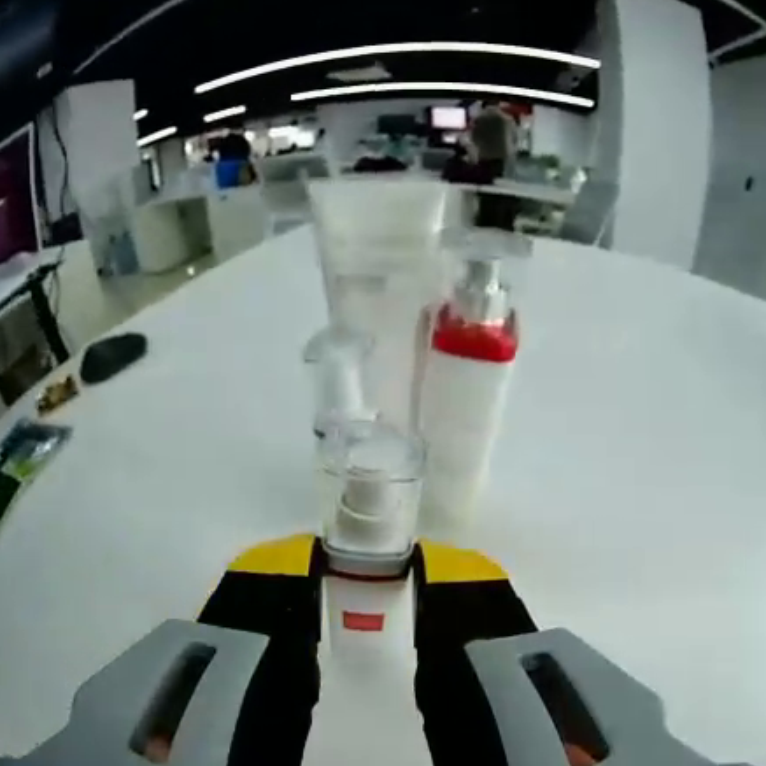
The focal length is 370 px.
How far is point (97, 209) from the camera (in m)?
2.881
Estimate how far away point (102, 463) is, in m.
0.252
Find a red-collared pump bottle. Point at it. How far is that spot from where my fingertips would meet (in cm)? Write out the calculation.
Where the fingertips would meet: pixel (401, 521), depth ≈ 12.8 cm
Red-collared pump bottle: pixel (467, 407), depth ≈ 16.2 cm
Ahead = object depth − fingertip depth = 16.2 − 12.8 = 3.4 cm
Right of the fingertips ≈ 3.2 cm
Down from the fingertips ≈ -3.9 cm
Distance = √(ahead² + right² + down²) = √(3.4² + 3.2² + (-3.9)²) = 6.1 cm
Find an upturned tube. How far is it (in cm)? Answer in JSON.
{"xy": [374, 274], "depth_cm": 15.6}
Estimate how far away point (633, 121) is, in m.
1.525
